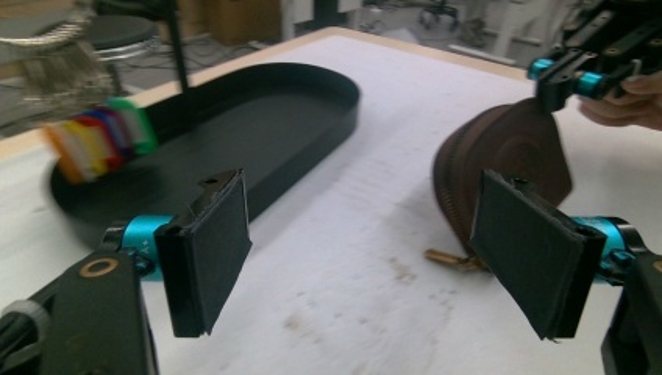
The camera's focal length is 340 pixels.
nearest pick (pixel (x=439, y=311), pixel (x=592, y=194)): pixel (x=439, y=311)
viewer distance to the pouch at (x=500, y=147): 21.4 centimetres
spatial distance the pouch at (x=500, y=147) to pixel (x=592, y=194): 14.1 centimetres
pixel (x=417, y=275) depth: 21.5 centimetres
